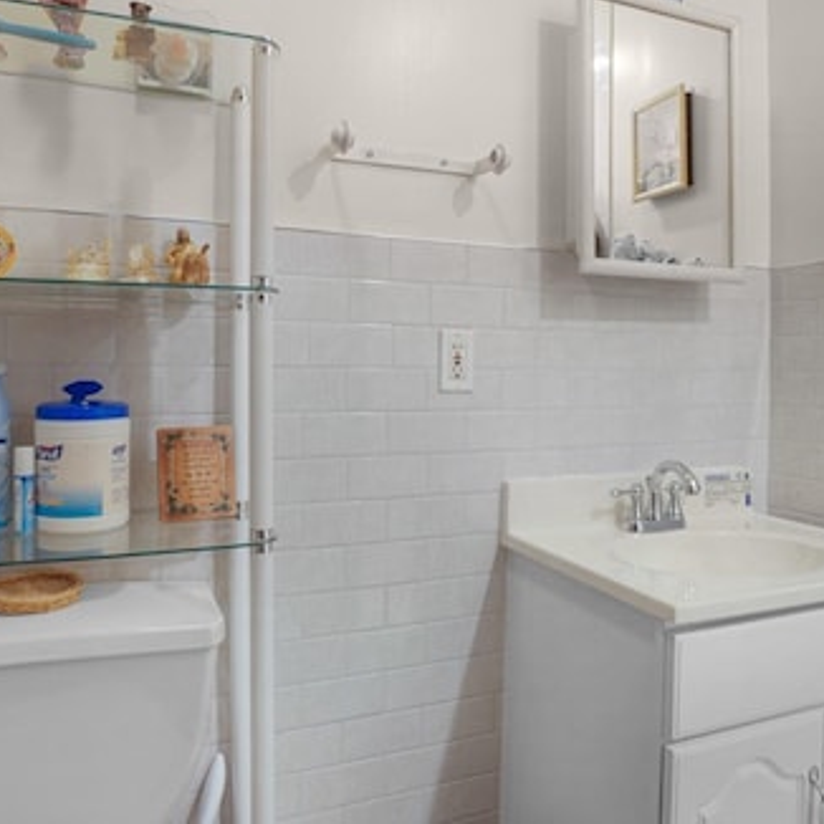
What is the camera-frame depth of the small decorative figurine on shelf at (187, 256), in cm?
108.2
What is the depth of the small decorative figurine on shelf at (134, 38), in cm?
105.6
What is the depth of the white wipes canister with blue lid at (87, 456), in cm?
100.2
